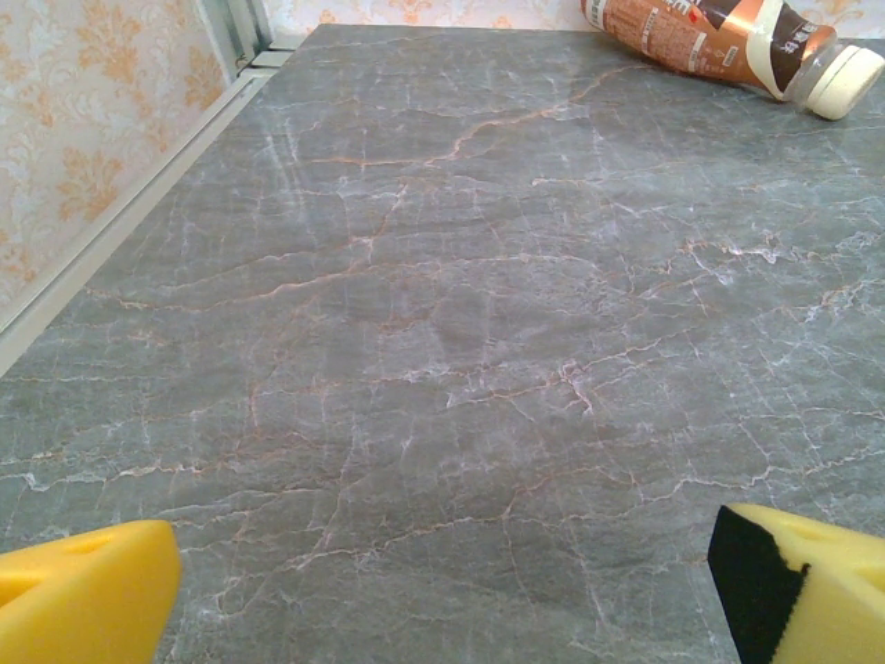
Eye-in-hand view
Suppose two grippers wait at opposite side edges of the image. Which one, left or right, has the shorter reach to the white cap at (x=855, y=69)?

right

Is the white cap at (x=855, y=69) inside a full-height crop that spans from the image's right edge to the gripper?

yes

